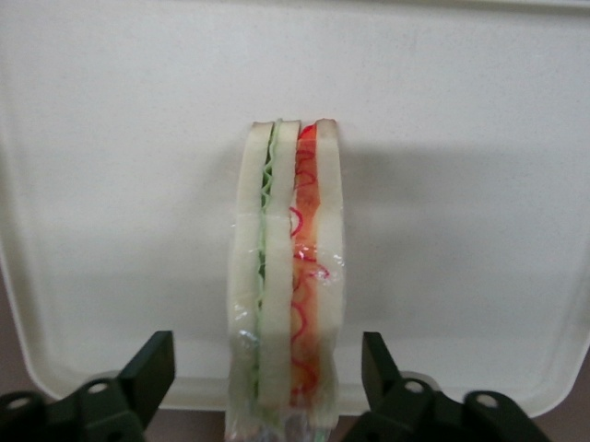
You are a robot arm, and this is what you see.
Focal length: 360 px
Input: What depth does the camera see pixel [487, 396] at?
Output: approx. 3.9 in
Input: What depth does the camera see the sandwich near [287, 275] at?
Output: approx. 5.6 in
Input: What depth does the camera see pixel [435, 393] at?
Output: approx. 4.3 in
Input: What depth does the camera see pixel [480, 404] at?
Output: approx. 3.8 in
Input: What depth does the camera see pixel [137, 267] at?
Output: approx. 9.0 in
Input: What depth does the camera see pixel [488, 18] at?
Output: approx. 7.2 in
